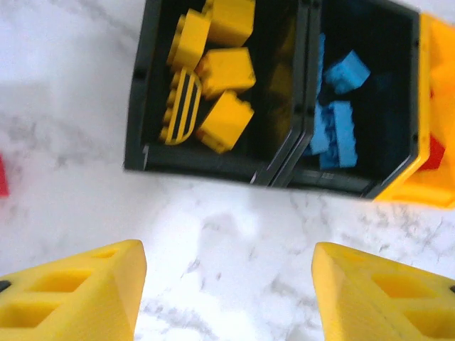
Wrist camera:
<question>If the hand sits mid-frame, which side of it, right or left, has more room to spare because of the light blue lego near x=348, y=74? Format: JSON</question>
<answer>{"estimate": "left"}</answer>
<question>Horizontally in the camera view, the space between the plain yellow plastic block near x=228, y=118 and the light blue lego near x=348, y=74 lies on which side of the light blue lego near x=348, y=74, right or left? Format: JSON</question>
<answer>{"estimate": "left"}</answer>
